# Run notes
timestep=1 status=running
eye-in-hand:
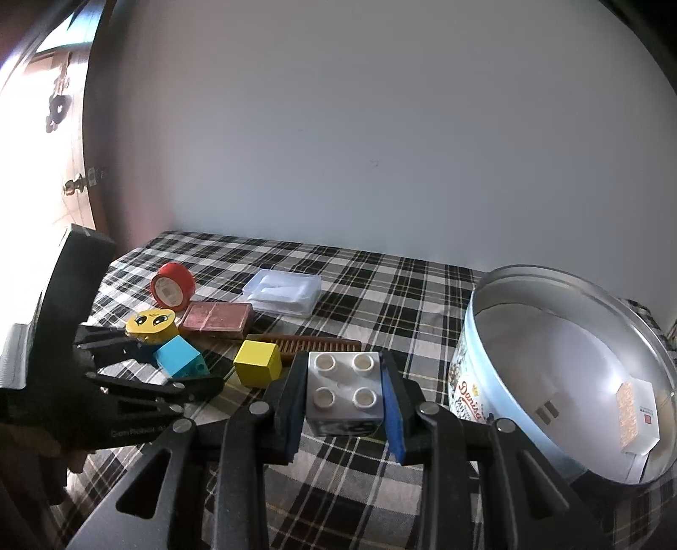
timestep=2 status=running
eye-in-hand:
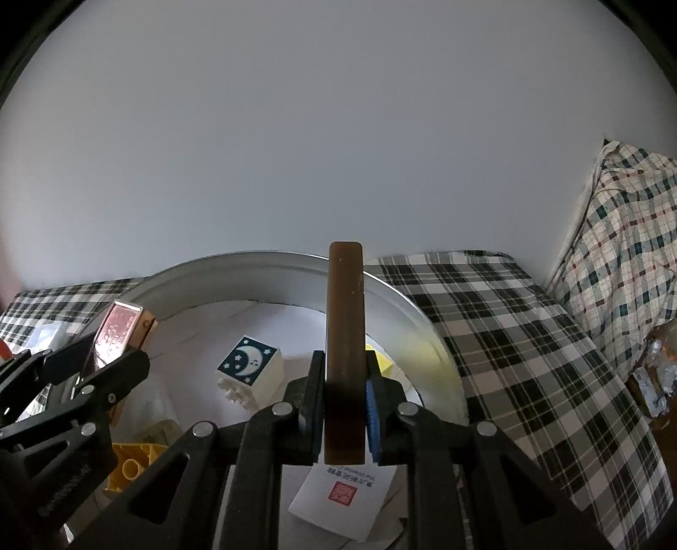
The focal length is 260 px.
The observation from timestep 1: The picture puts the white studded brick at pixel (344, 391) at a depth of 10.3 centimeters.
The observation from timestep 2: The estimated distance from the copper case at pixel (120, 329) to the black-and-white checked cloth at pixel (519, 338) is 33.3 centimeters.
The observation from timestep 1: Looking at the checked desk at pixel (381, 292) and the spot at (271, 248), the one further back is the spot at (271, 248).
